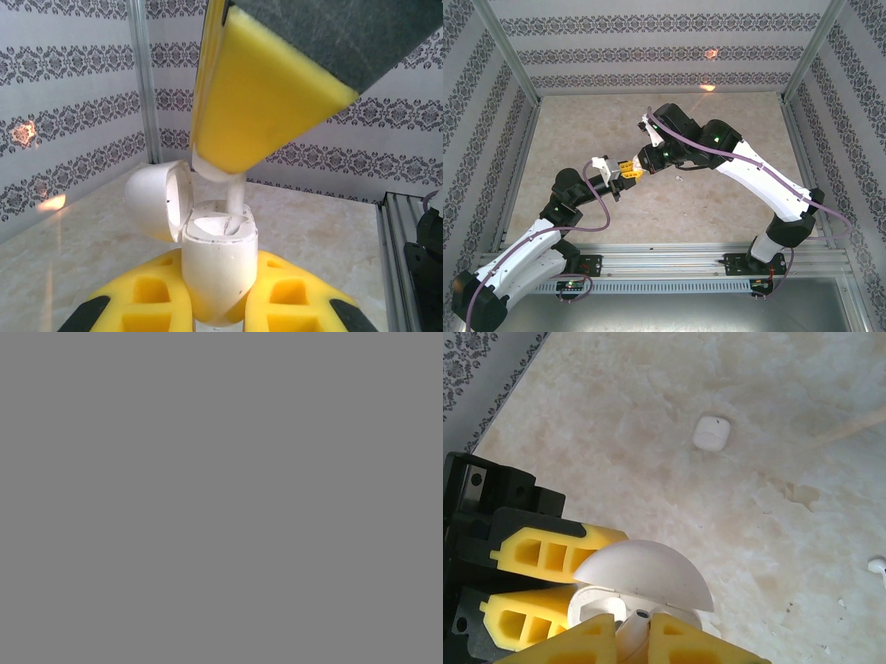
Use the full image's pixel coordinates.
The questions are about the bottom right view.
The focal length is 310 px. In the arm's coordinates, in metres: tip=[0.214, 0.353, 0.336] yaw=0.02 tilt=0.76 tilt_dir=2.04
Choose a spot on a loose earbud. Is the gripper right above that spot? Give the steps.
Loose earbud: pixel (876, 565)
Going straight down, the gripper lands at: (730, 593)
Offset right in the image: about 0.156 m
Offset up in the image: about 0.029 m
Image right, in the arm's axes = (cos(yaw), sin(yaw)) = (cos(0.02), sin(0.02)) = (1.000, 0.020)
Image up, in the arm's axes = (-sin(yaw), cos(yaw)) = (-0.020, 1.000)
Move = offset right * image right + offset up * image up = 0.156 * (1.000, 0.020) + 0.029 * (-0.020, 1.000) = (0.155, 0.032) m
New position = tip + move = (0.214, 0.353) + (0.155, 0.032) = (0.369, 0.385) m
Distance to move = sqrt(0.155^2 + 0.032^2) = 0.158 m
Lined up (within 0.02 m)? 0.158 >= 0.02, so no
